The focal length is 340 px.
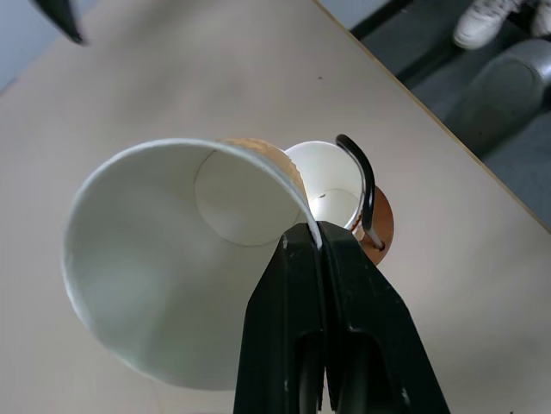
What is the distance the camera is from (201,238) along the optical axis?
5.95 inches

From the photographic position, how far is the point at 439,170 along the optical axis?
1.043 ft

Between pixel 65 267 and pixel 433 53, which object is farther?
pixel 433 53

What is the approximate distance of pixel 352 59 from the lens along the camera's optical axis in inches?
14.63

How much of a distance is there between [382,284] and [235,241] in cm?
10.1

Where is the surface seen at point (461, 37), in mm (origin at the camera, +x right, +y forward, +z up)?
(535, 969, 495)

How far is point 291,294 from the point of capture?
6.4 centimetres

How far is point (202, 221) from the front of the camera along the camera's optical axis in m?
0.15

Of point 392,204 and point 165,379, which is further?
point 392,204

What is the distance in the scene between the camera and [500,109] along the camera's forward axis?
1.379 feet

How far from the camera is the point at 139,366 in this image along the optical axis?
9.0 centimetres

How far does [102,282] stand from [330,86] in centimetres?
33.7

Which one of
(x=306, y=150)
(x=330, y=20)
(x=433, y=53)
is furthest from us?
(x=433, y=53)

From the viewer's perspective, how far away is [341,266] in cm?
7.0

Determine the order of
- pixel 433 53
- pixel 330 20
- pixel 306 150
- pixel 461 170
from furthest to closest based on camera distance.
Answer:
pixel 433 53
pixel 330 20
pixel 461 170
pixel 306 150

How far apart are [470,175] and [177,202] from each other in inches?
10.96

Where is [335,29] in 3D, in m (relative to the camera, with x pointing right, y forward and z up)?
(0.068, 0.386, 0.205)

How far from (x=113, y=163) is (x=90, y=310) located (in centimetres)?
4.2

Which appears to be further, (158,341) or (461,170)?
(461,170)

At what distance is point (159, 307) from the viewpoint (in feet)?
0.36

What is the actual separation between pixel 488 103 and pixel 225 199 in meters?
0.42

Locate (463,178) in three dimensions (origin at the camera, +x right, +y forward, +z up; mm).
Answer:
(173, 310, 27)
